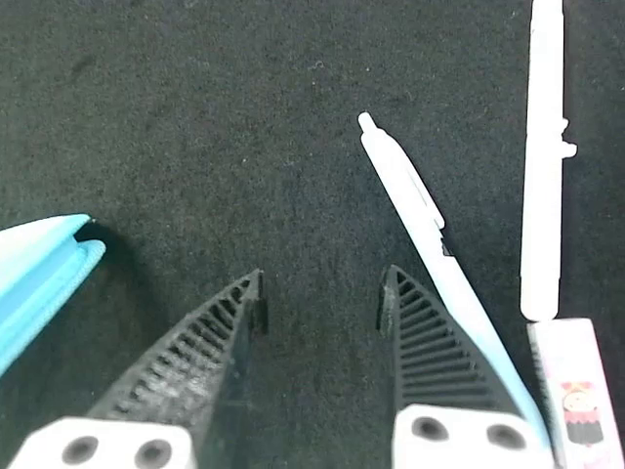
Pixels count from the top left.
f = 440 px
### Determine whether the white pen at 543,146 is positioned at a distance of less than 0.38 m from the camera. Write 1 for yes and 0 for no.
1

### Say whether the light blue pen at 416,200 is located less than 0.1 m from the camera that shot this. Write 1 for yes and 0 for no.
0

### Distance of the point at 357,355 from the lens? Use a full sentence.
The point at 357,355 has a depth from the camera of 0.17 m.

### Distance of the point at 563,172 from the lens? Use a full sentence.
The range from the camera to the point at 563,172 is 0.17 m.

### Find the distance between the point at 328,380 and the camera. Use a full sentence.
The range from the camera to the point at 328,380 is 0.17 m.

### Is it the point at 585,295 or the point at 93,290 that's farther from the camera? Use a full sentence.
For the point at 585,295 versus the point at 93,290, the deeper object is the point at 93,290.

### Estimate depth: the point at 402,74. Use a full sentence.
The camera sees the point at 402,74 at a depth of 0.20 m.

